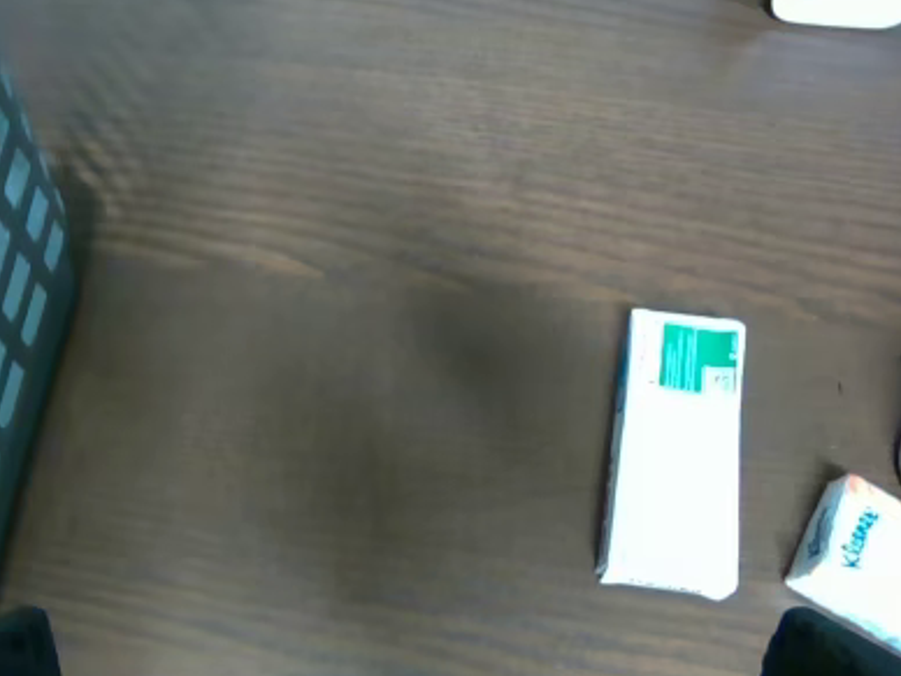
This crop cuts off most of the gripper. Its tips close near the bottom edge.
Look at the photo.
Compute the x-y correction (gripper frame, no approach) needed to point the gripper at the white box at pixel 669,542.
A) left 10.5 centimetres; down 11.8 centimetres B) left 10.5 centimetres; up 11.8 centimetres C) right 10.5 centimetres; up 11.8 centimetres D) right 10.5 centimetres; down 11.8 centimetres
D
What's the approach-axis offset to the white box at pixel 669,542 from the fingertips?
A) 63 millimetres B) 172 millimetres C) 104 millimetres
B
